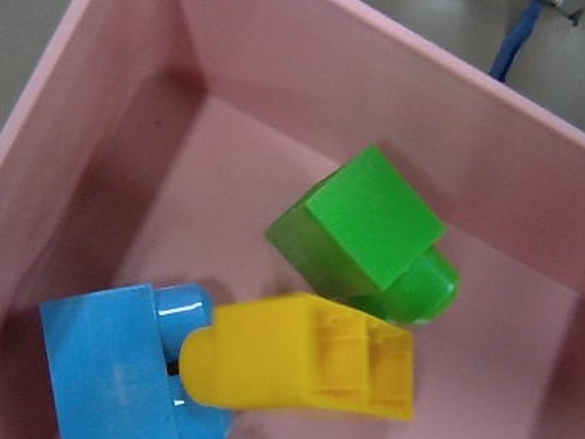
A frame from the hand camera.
[request] Figure out whether the surface at x=204, y=8 or the surface at x=475, y=435 is nearer the camera.
[reply] The surface at x=204, y=8 is closer to the camera.
[request] What depth would a depth sensor at the camera report for the surface at x=519, y=52?
[reply] It's about 32.2 cm away.
[request] Give the depth of the surface at x=288, y=37 relative to the camera.
[reply] 22.0 cm from the camera.
[request] Under 50 cm from the camera, the surface at x=302, y=239?
[reply] yes
